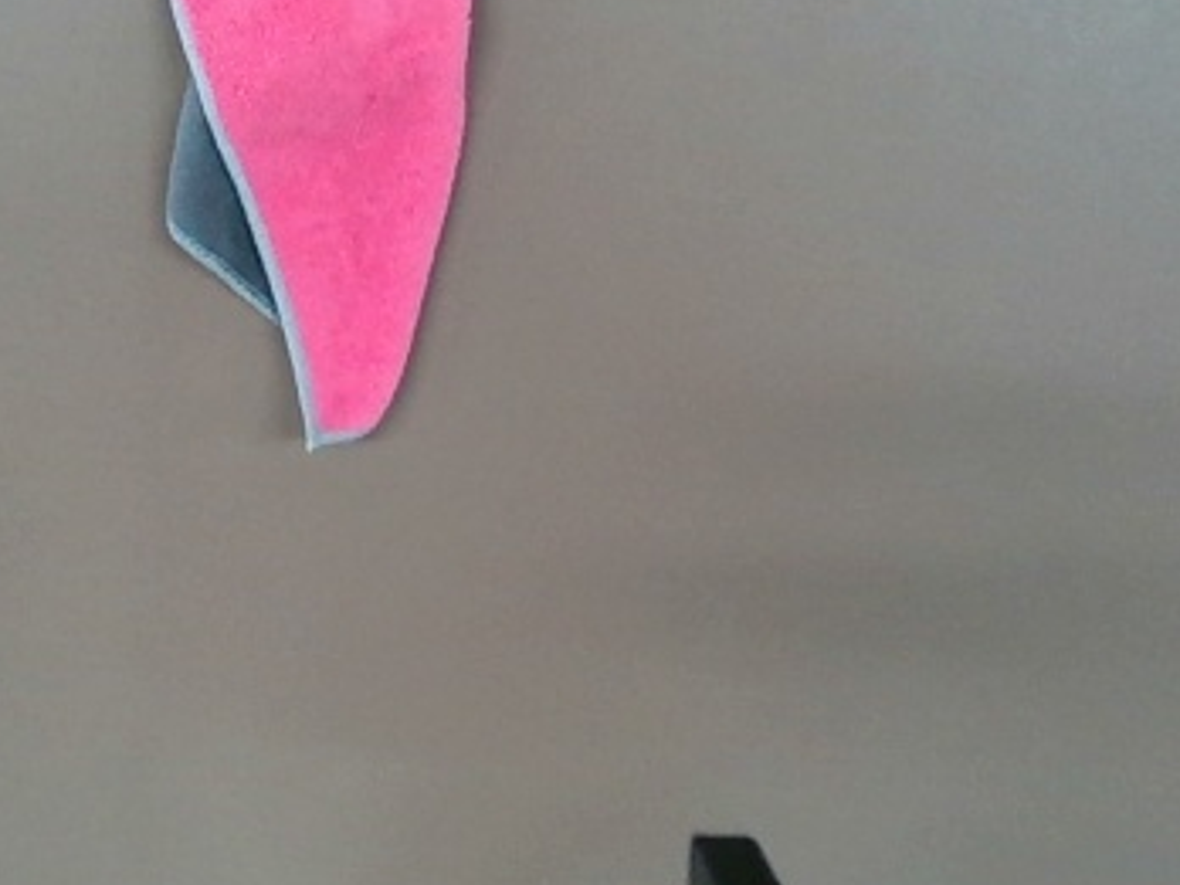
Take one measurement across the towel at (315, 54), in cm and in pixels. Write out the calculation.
True size ≈ 11.9 cm
Edges: (180, 40), (467, 70)
Size in the image = √((467 - 180)² + (70 - 40)²) = 289 px
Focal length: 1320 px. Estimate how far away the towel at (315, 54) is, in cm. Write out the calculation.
Distance = focal length × true size / size in the image = 1320 × 11.9 / 289 = 54.4 cm
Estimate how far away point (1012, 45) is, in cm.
54.8
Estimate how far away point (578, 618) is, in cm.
61.5
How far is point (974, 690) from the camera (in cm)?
62.0
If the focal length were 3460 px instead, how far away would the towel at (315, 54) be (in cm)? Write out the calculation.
Distance = focal length × true size / size in the image = 3460 × 11.9 / 289 = 142.5 cm
